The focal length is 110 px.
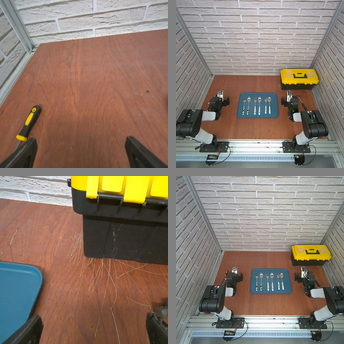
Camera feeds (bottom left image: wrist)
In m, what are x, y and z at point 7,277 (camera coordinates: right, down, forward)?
(-0.132, 0.028, 0.209)

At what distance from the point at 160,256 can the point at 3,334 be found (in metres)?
0.27

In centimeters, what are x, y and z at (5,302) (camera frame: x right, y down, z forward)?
(-11.7, 5.9, 18.0)

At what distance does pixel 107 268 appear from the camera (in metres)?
0.22

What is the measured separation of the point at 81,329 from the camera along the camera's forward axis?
0.501 ft

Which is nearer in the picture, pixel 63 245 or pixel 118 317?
pixel 118 317

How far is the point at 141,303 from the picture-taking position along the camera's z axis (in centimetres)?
17.0

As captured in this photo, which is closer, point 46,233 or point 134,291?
point 134,291

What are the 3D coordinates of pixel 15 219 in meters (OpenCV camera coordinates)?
(-0.193, -0.108, 0.336)

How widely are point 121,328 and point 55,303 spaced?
4.05 inches

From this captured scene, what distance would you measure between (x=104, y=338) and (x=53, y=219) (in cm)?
31.0

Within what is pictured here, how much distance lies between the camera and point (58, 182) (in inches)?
15.27

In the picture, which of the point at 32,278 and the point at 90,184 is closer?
the point at 90,184

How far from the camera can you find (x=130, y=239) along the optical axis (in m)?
0.18

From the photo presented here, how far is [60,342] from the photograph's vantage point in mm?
145

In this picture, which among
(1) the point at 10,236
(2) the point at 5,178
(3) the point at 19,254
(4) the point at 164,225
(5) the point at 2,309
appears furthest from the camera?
(2) the point at 5,178

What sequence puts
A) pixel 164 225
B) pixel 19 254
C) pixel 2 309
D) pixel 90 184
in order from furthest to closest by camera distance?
pixel 19 254, pixel 2 309, pixel 164 225, pixel 90 184

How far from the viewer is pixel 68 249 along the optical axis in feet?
0.83

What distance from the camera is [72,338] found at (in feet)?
0.48

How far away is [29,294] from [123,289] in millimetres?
156

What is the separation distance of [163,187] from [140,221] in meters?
0.05

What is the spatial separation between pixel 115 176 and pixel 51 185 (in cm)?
36.0

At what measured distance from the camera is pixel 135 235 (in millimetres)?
173
